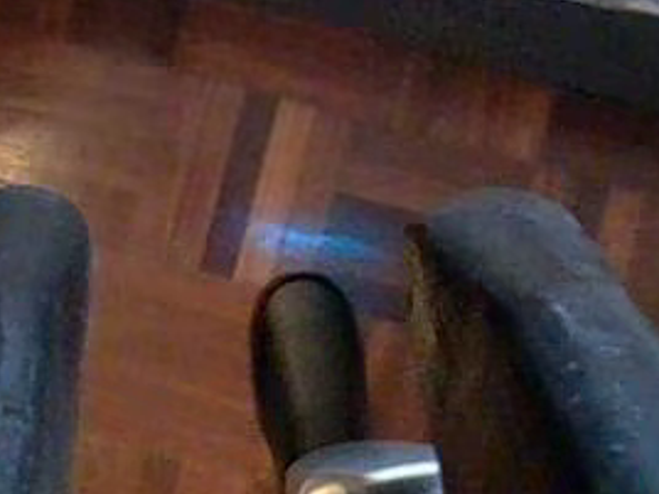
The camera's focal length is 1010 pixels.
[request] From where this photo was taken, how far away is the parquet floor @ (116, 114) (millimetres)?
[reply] Depth: 650 millimeters.
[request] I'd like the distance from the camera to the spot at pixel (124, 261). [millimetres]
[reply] The depth is 660 millimeters.
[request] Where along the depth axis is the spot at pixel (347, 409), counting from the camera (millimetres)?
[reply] Looks like 643 millimeters.
